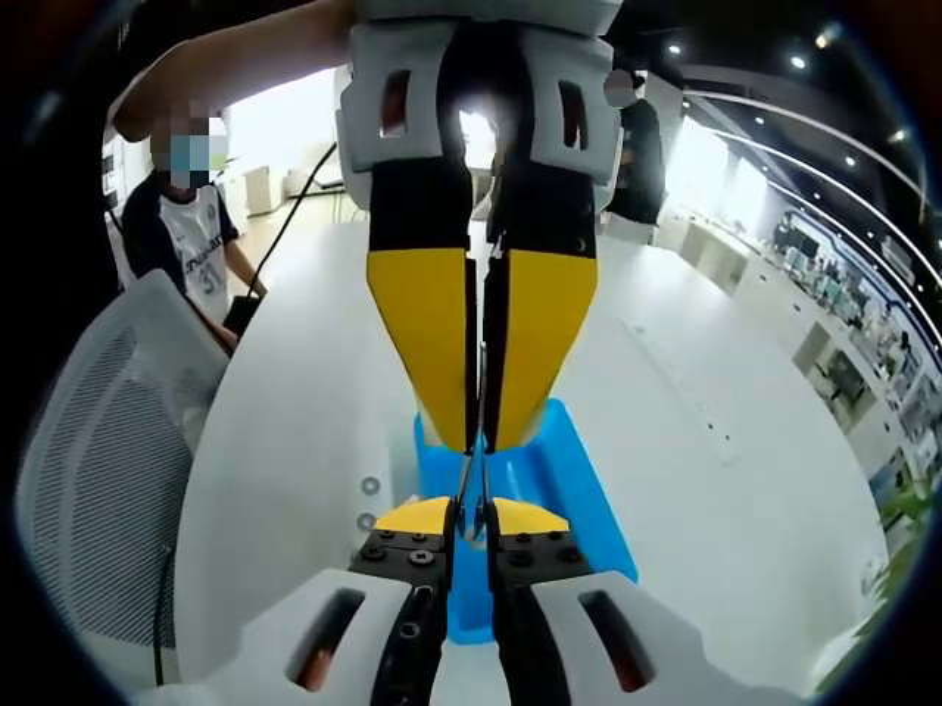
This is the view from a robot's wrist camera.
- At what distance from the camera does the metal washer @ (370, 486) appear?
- about 22.7 centimeters
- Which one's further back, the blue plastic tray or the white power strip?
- the white power strip
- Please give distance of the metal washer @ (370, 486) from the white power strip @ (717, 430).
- about 41.1 centimeters
